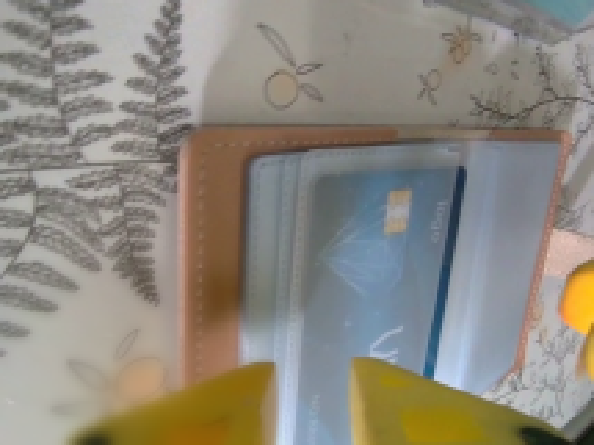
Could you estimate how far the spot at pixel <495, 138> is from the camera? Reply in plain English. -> Somewhere near 141 millimeters.
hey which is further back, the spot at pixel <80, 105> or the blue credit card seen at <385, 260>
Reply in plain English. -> My answer is the blue credit card seen at <385, 260>.
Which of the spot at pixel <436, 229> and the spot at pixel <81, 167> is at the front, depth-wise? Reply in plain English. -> Should be the spot at pixel <81, 167>.
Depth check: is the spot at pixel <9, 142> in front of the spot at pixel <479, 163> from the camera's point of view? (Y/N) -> Y
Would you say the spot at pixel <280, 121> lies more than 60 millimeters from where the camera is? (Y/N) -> Y
